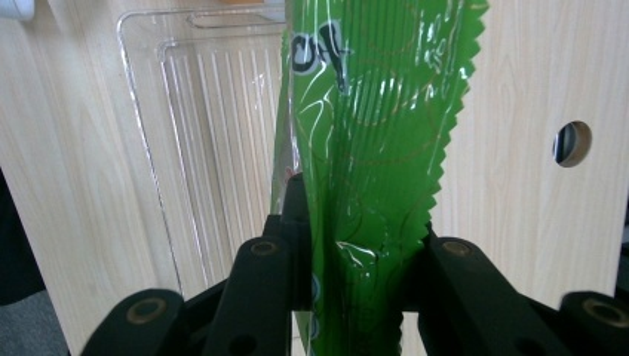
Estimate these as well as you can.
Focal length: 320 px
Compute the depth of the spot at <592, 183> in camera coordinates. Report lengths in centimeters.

35 cm or so.

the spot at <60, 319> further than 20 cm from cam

yes

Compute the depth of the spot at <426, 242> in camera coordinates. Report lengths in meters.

0.08 m from the camera.

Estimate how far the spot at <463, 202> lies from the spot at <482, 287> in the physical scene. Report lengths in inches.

Approximately 11 in.

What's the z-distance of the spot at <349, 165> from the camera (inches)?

Looks like 3 in.

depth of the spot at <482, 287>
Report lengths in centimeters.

Estimated at 6 cm.

